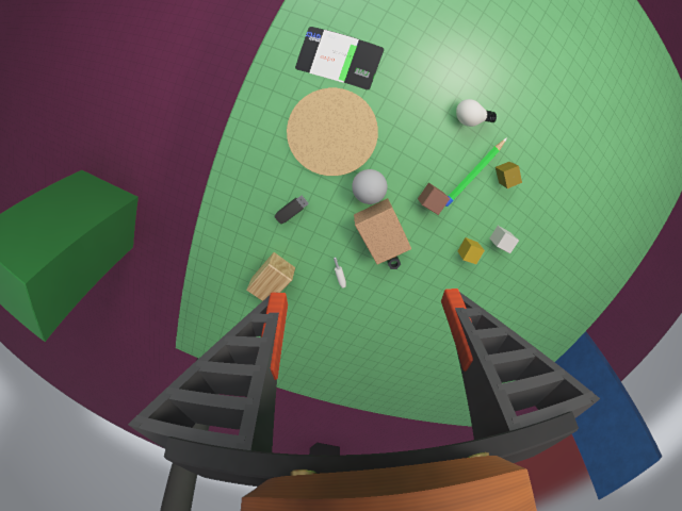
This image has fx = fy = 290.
Depth order question: does point (217, 100) come after the bulb @ (473, 113) going away from the camera?
yes
Hey, which is nearer the camera, the plug @ (291, 209) or point (178, 33)?
The nearer one is the plug @ (291, 209).
Distance of the coaster @ (331, 131) from the lens?
About 302 millimetres from the camera.
Compute the norm of the vector from the card @ (339, 58) to the box @ (382, 231).
About 204 millimetres.
The bulb @ (473, 113) is how far from the ball @ (369, 186)?
Somewhere around 142 millimetres.
Give me the difference in range between the nut @ (393, 265) and the box @ (382, 231), the first being farther.
Around 59 millimetres, I think.
the cube @ (433, 198) vs point (189, 218), which is further away
Point (189, 218) is more distant.
I want to know how far point (140, 258) is from the camera.
The depth is 1324 millimetres.
